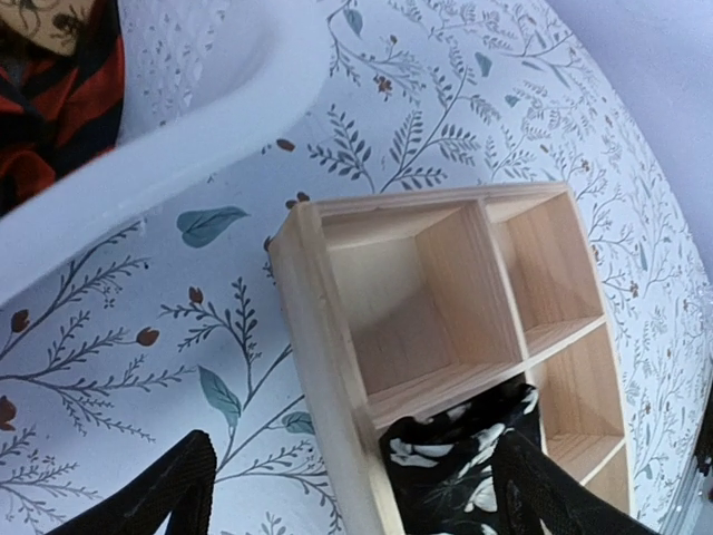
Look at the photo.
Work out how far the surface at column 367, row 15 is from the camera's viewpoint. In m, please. Maybe 0.239 meters.
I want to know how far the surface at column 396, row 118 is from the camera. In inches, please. About 8.7 inches from the camera.
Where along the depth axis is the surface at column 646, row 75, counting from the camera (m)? Roughly 0.396 meters from the viewpoint.
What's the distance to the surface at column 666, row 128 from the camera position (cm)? Around 41.2 centimeters.
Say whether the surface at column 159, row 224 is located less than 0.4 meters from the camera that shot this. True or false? True
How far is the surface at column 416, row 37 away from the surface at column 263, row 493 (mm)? Around 306 millimeters, point to point.
